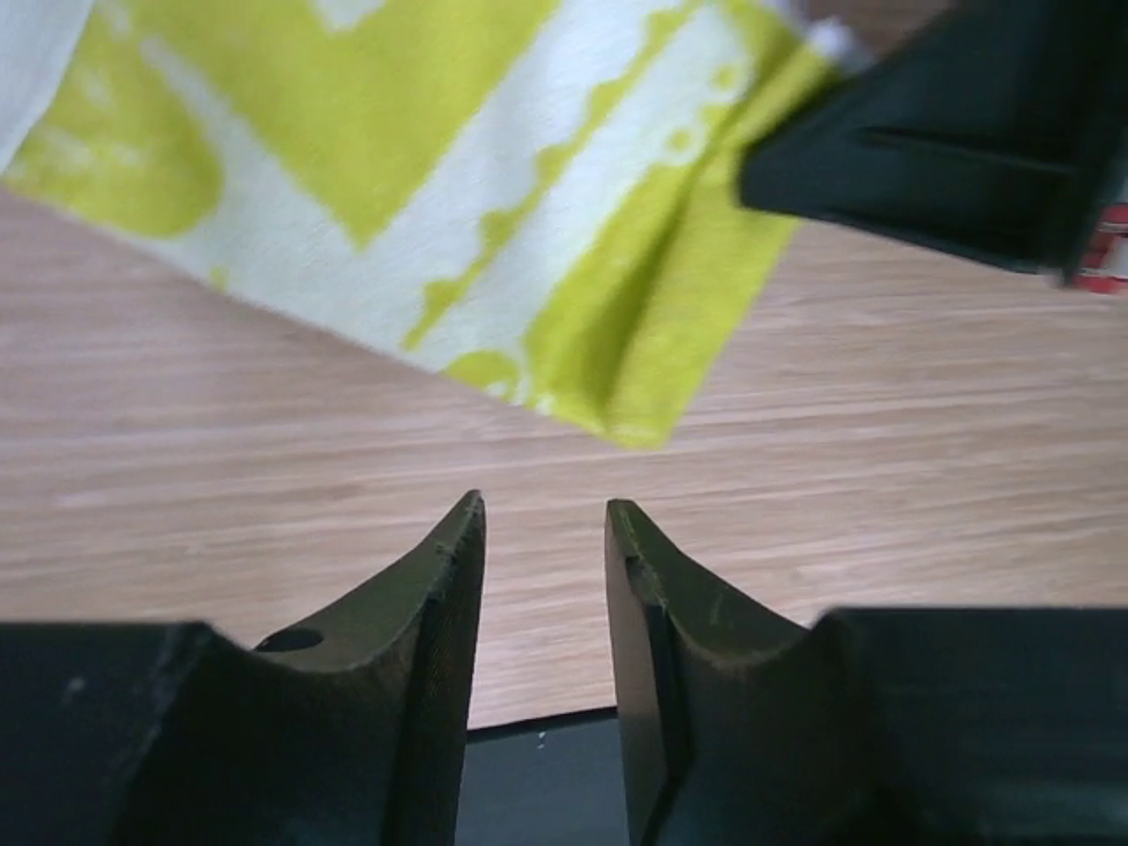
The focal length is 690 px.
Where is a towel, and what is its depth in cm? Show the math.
Position in the image: (480, 189)
Opposite edges: (89, 223), (794, 223)
Span in pixels = 794 - 89 = 705 px
Physical span ≈ 18.7 cm
Depth = focal length · physical span / span in pixels = 690 · 18.7 / 705 = 18.3 cm
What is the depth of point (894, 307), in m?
0.243
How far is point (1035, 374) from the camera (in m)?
0.271
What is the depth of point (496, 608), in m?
0.255
